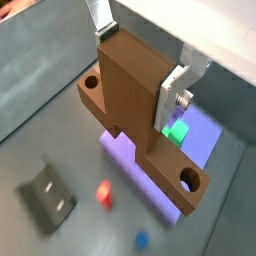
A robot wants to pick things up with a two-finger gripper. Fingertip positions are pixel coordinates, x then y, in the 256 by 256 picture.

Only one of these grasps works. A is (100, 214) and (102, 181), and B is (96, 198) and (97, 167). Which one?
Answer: A

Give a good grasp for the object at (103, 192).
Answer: [[98, 187], [111, 206]]

